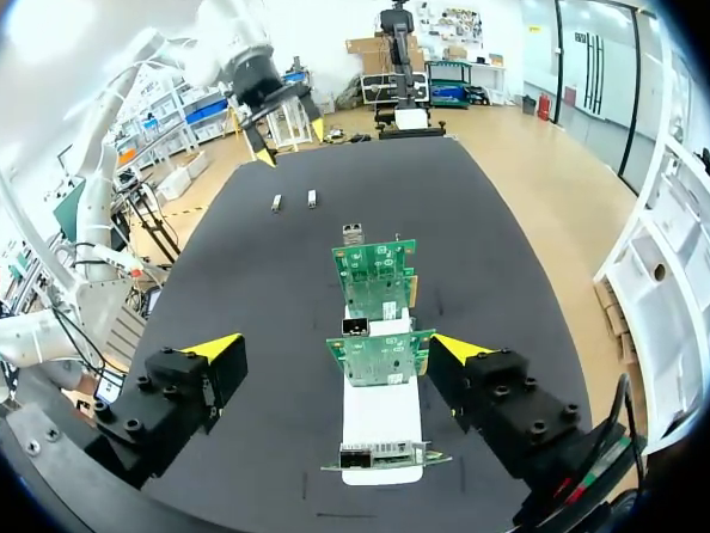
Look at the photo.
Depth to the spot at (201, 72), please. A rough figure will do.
approx. 0.3 m
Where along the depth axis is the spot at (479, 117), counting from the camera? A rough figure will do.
approx. 2.7 m
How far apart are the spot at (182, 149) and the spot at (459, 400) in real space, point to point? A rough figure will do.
approx. 5.4 m
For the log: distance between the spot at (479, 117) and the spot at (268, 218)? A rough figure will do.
approx. 3.4 m
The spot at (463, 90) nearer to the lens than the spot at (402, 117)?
no
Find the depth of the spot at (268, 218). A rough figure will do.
approx. 0.5 m
